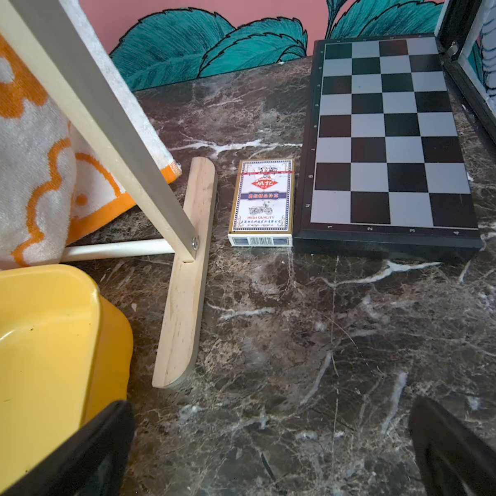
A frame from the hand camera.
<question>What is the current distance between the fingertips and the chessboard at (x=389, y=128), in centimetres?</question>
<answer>about 26.8 cm</answer>
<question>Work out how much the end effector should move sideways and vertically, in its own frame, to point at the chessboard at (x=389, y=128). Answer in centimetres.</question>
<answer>right: 11.7 cm and up: 7.0 cm</answer>
